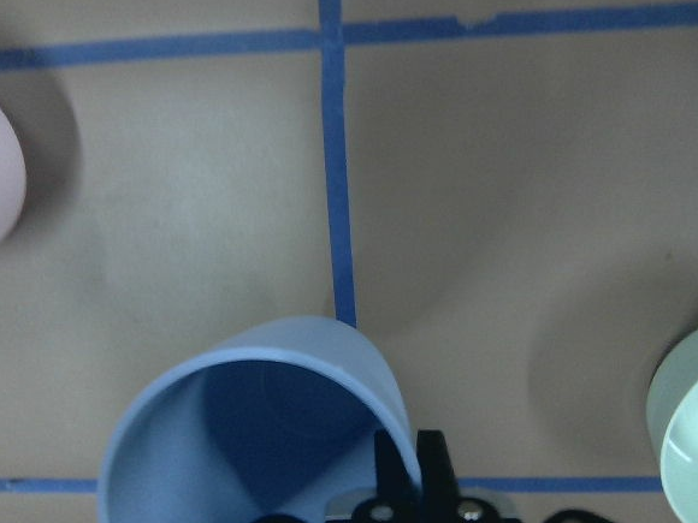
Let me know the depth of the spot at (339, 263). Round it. 0.27 m.
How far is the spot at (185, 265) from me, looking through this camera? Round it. 0.28 m.
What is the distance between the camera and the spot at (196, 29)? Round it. 0.25 m.
